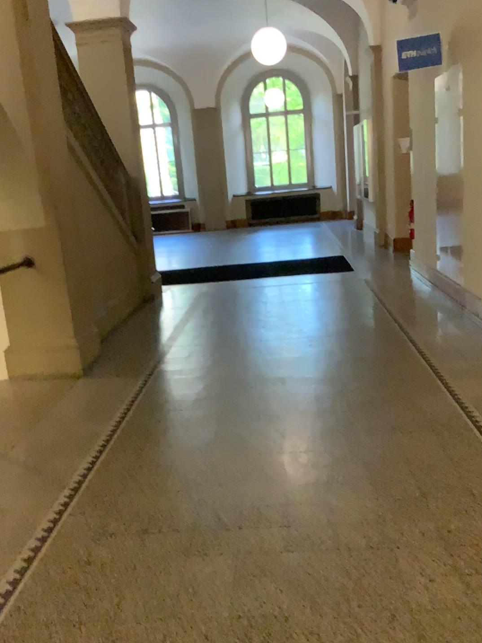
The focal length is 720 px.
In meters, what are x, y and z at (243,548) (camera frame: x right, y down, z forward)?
(0.01, 0.90, 2.83)

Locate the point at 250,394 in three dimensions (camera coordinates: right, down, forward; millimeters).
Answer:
(63, 477, 4732)

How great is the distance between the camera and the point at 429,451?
3591mm

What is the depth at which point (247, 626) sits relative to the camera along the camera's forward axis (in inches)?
91.9

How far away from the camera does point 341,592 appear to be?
247 cm

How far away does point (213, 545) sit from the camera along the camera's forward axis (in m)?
2.87

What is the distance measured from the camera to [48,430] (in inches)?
173

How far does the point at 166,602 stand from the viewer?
2502mm

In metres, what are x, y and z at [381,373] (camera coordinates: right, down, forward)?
(0.95, 0.35, 4.87)

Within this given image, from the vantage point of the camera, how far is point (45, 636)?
2.35 m

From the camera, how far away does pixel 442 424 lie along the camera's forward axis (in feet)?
12.9

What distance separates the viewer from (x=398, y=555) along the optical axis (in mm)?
2673

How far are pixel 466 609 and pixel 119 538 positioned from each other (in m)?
1.40

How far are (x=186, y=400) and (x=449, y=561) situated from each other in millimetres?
2425
